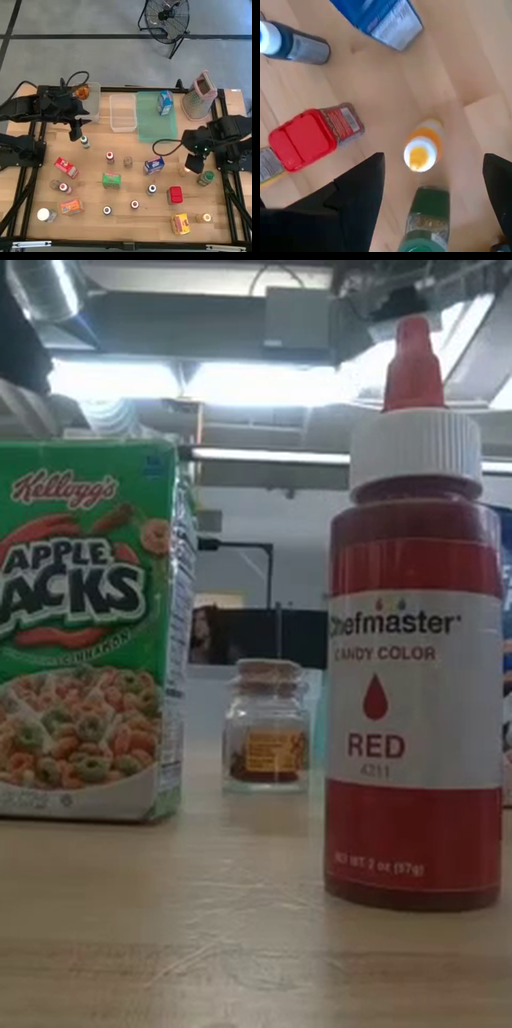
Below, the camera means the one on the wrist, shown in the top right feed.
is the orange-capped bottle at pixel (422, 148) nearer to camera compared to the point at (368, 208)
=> no
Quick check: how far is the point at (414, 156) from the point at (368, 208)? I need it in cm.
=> 10.4 cm
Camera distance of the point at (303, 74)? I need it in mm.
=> 311 mm
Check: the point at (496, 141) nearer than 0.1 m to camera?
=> no
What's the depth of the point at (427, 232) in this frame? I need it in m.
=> 0.201 m
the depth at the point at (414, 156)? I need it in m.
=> 0.181 m
